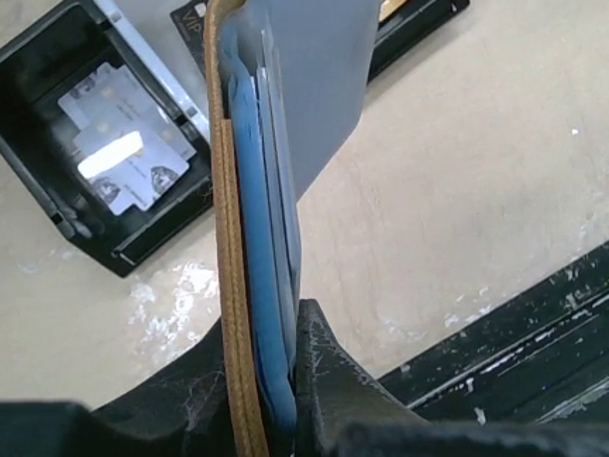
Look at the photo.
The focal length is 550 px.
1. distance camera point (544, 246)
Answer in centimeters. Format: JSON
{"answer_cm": 47.3}
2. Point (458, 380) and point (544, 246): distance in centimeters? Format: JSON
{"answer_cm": 13.8}
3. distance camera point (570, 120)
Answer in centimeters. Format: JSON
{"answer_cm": 47.7}
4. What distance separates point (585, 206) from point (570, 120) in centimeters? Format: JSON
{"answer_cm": 7.7}
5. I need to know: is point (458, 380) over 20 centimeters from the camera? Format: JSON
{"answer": true}
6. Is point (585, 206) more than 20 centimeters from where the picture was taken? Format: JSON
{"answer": true}
